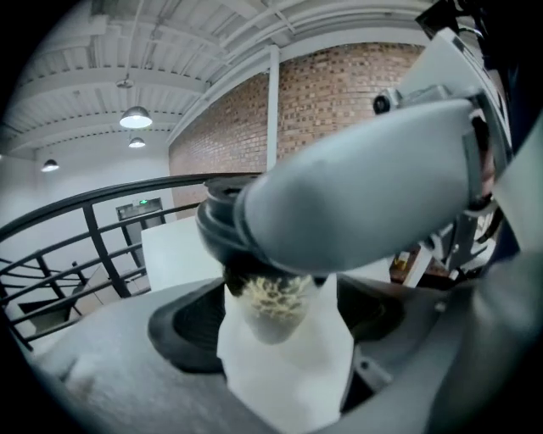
What's the z-distance of point (185, 236) from the camera?
Answer: Roughly 0.38 m.
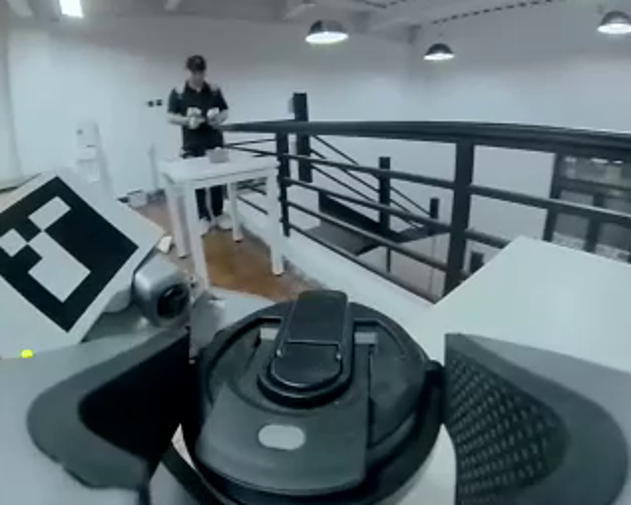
What's the z-distance of point (257, 283) from the camera?
Answer: Roughly 1.86 m.
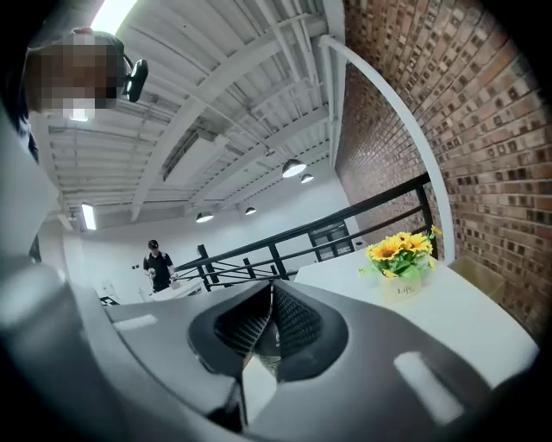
What's the z-distance of point (234, 168) from the camera?
Answer: Roughly 3.00 m.
